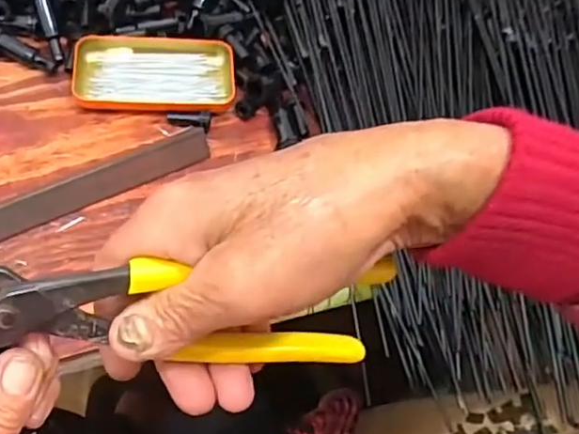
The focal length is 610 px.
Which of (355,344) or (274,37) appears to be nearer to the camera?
(355,344)

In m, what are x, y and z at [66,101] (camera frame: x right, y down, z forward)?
(-0.205, -0.107, 0.536)

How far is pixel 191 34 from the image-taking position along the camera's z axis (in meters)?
0.58

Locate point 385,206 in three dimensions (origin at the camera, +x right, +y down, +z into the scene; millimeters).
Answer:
(28, -3, 200)

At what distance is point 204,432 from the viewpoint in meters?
0.66

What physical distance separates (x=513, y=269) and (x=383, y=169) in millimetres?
70

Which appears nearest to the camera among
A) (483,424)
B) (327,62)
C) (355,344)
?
(355,344)

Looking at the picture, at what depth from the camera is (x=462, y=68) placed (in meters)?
0.59

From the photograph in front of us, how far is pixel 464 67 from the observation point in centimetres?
59.3

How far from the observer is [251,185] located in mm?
205

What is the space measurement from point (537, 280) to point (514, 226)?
3.6 centimetres

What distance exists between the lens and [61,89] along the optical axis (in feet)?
1.78

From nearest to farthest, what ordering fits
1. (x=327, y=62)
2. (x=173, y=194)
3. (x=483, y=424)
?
(x=173, y=194)
(x=327, y=62)
(x=483, y=424)

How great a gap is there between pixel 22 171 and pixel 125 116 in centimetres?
10.7

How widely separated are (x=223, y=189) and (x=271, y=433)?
0.51 m

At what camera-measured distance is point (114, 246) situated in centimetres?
22.9

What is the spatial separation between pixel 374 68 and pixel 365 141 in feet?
1.29

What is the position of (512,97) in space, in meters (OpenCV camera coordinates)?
(0.182, -0.100, 0.588)

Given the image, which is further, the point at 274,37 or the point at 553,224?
the point at 274,37

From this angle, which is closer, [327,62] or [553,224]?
[553,224]

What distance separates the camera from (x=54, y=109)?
52.9cm

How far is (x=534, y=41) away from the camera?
2.028 feet

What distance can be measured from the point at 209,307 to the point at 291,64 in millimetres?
425
